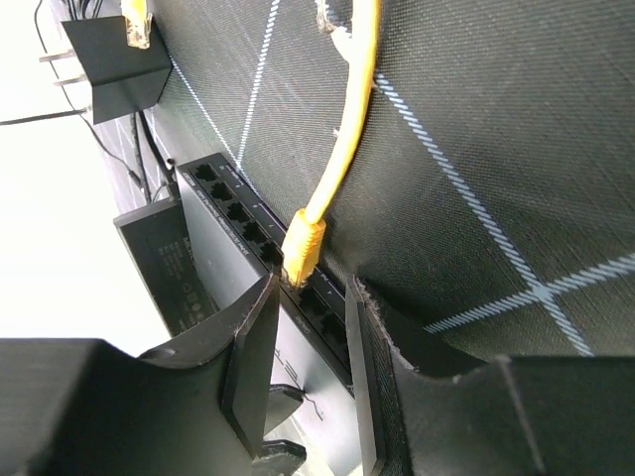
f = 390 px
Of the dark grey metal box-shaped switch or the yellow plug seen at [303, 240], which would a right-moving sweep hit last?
The yellow plug
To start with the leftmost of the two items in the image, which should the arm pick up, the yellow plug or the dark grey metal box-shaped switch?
The dark grey metal box-shaped switch
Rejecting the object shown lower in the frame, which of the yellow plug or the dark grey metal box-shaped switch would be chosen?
The dark grey metal box-shaped switch
